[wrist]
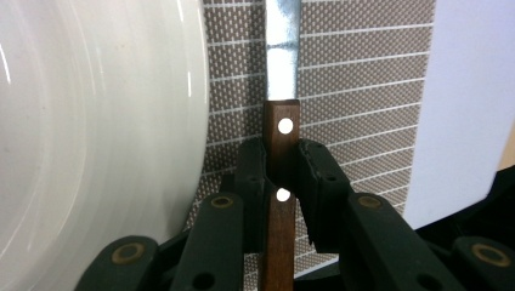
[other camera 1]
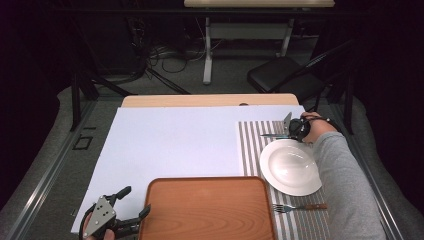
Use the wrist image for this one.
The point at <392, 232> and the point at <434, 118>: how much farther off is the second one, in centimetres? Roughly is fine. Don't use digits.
Nine centimetres

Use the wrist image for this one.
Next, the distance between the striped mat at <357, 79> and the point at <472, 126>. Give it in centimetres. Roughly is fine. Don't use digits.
Ten centimetres

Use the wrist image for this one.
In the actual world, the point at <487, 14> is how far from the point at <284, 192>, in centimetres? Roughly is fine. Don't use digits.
Fifteen centimetres

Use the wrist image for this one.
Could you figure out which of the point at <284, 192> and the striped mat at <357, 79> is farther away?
The striped mat at <357, 79>

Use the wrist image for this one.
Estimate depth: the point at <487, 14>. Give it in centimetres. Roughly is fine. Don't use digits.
Fourteen centimetres

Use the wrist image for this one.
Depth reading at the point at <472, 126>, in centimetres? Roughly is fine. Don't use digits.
Sixteen centimetres

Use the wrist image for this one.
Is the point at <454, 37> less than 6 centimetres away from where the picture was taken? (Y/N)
N

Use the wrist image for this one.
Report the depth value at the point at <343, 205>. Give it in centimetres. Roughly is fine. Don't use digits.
Seven centimetres

